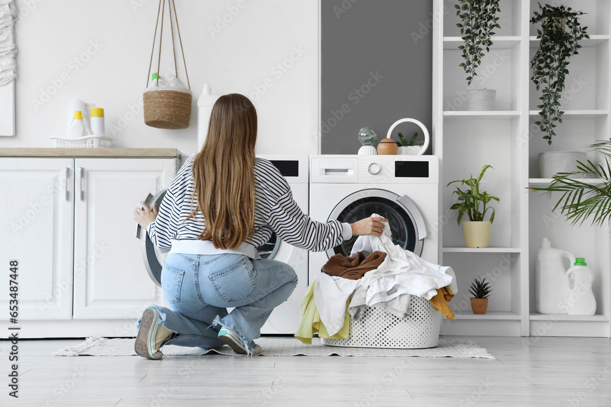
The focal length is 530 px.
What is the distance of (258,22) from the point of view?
3.25 meters

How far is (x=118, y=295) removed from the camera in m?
2.61

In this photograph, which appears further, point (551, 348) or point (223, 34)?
point (223, 34)

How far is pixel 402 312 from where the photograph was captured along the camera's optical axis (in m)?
2.21

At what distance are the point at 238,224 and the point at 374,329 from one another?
0.81 metres

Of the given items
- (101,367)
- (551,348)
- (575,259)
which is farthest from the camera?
(575,259)

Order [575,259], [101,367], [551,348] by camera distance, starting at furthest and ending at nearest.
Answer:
[575,259] → [551,348] → [101,367]

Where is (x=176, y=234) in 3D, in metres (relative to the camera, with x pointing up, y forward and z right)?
(-0.11, 1.96, -0.47)

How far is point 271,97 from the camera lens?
3240 millimetres

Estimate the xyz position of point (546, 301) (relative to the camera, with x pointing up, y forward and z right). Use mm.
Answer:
(-531, 2875, 1301)

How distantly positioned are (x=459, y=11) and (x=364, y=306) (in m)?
1.75

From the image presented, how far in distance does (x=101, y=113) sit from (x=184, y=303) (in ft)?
5.18

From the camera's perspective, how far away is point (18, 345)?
8.09ft

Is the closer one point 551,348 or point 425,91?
point 551,348

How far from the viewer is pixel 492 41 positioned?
2.97m

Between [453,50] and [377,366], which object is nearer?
[377,366]

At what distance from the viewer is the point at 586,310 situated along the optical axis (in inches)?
110

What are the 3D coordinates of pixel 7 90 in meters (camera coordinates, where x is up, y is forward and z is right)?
(0.67, 3.16, -1.77)

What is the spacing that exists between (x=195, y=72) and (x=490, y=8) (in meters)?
1.76

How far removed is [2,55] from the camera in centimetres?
315

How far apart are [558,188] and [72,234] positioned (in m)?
2.31

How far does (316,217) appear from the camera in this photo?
8.84 ft

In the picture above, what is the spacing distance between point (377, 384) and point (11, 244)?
6.35 feet
